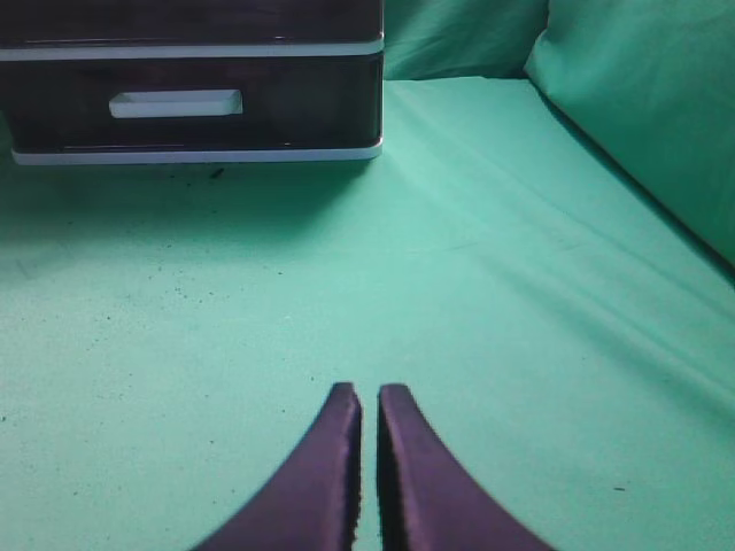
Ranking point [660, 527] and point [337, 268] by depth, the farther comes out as point [337, 268].
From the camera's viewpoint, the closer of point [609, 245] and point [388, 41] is point [609, 245].
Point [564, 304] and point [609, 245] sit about 7cm from each other.
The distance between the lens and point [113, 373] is 31cm.
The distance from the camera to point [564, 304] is 34cm.
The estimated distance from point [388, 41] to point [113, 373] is 48cm.
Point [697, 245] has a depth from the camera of 38cm.
